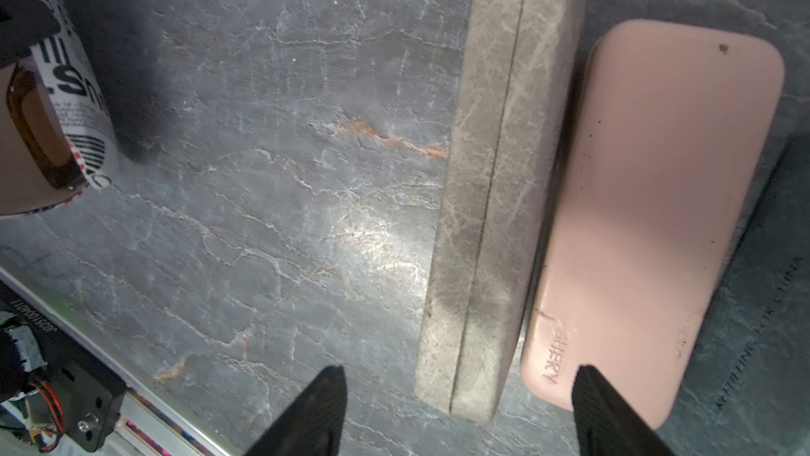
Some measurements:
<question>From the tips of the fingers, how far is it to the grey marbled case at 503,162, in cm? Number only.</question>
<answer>6.6</answer>
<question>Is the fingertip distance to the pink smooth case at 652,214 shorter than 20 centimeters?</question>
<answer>Yes</answer>
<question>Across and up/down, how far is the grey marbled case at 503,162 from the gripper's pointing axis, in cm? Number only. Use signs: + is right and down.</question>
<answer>1.6, -4.6</answer>
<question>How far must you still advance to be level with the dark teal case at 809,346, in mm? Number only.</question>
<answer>21</answer>
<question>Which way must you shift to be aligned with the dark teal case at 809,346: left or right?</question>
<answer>right</answer>
